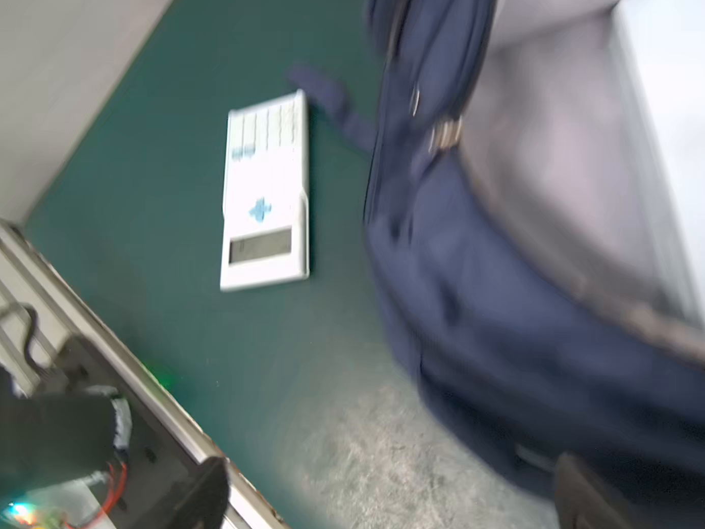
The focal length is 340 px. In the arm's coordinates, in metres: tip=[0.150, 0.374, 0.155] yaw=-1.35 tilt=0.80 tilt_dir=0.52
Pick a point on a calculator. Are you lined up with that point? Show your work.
Calculator: at (264, 192)
Spot straight below the gripper: (439, 433)
Error right in the picture ≈ -0.145 m
Error up in the picture ≈ 0.183 m
Picture right, in the arm's axes = (cos(yaw), sin(yaw)) = (cos(-1.35), sin(-1.35)) = (0.219, -0.976)
Picture up, in the arm's axes = (-sin(yaw), cos(yaw)) = (0.976, 0.219)
Move = error right * picture right + error up * picture up = -0.145 * (0.219, -0.976) + 0.183 * (0.976, 0.219) = (0.147, 0.182) m
Target = tip + move = (0.150, 0.374) + (0.147, 0.182) = (0.297, 0.556) m
Length of the move = sqrt(0.147^2 + 0.182^2) = 0.234 m
Lined up (within 0.02 m)? 0.234 >= 0.02, so no
